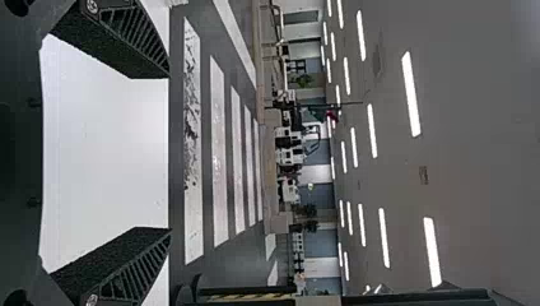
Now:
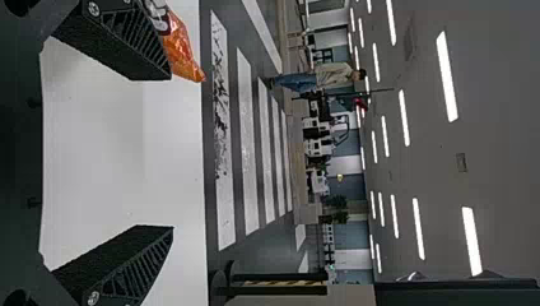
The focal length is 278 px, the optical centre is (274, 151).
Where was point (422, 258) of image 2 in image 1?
[387, 266]
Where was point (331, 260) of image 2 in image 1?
[301, 269]
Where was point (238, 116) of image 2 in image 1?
[210, 125]
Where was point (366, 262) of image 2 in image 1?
[334, 269]
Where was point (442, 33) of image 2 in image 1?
[407, 53]
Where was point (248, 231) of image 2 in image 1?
[217, 242]
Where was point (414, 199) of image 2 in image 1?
[380, 209]
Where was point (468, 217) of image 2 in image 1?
[428, 227]
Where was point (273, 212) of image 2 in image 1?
[243, 222]
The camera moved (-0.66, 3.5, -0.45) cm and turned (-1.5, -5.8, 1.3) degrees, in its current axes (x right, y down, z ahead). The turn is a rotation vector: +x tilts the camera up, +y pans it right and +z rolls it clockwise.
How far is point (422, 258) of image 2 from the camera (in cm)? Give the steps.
In image 1: (387, 266)
Lens distortion: small
With the camera's turn undone = (387, 266) rotated by (1.5, 5.8, -1.3) degrees = (423, 260)
Parallax in y = 260 - 258 = 2 px, too small to triangulate
Estimated depth ≈ 565.1 cm
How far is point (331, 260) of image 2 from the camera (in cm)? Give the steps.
In image 1: (301, 269)
Lens distortion: small
With the camera's turn undone = (301, 269) rotated by (1.5, 5.8, -1.3) degrees = (332, 261)
Parallax in x = 332 - 331 = 1 px, too small to triangulate
Estimated depth ≈ 1304.2 cm
